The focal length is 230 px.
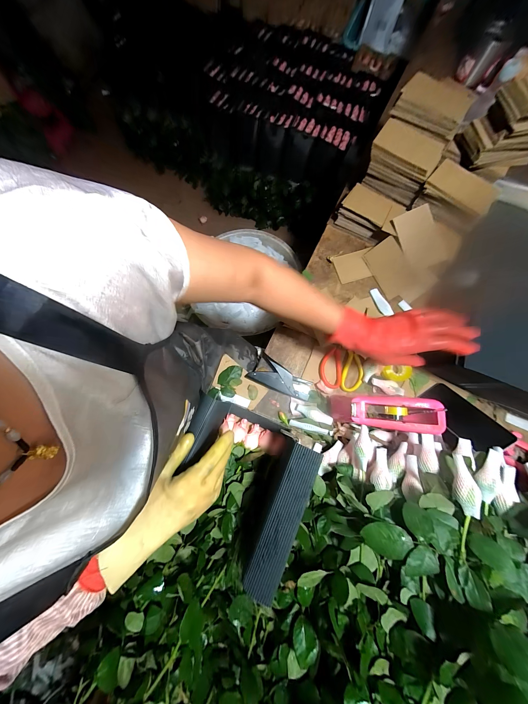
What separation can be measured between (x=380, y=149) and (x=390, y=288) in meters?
0.31

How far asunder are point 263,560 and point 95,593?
0.715ft

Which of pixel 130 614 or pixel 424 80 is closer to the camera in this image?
pixel 130 614

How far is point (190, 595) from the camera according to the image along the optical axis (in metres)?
0.35

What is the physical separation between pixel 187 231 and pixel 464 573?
55.9 centimetres

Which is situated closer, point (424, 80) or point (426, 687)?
point (426, 687)

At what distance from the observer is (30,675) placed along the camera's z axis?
3.587 feet

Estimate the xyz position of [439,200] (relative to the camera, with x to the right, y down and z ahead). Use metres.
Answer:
(0.399, -0.346, 0.521)

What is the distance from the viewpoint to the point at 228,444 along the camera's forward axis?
0.35 metres

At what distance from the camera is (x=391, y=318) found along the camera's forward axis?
39.8 cm

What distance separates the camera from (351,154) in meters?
1.06

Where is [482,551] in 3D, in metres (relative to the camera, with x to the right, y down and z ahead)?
(0.303, 0.278, 0.317)

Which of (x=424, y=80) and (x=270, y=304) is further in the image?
(x=424, y=80)

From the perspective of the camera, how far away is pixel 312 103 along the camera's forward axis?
1.06 m

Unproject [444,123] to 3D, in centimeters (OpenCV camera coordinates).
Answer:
(39.2, -49.7, 49.7)

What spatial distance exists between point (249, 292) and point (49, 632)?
1.601 ft

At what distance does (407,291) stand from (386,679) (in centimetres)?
68.7

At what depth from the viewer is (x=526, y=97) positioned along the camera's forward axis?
15.78 inches

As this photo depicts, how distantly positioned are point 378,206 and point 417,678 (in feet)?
2.75

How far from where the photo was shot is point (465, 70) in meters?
0.70

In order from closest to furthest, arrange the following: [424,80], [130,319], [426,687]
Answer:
[130,319] < [426,687] < [424,80]

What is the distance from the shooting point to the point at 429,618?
1.046ft

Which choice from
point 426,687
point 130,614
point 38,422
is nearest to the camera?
point 38,422
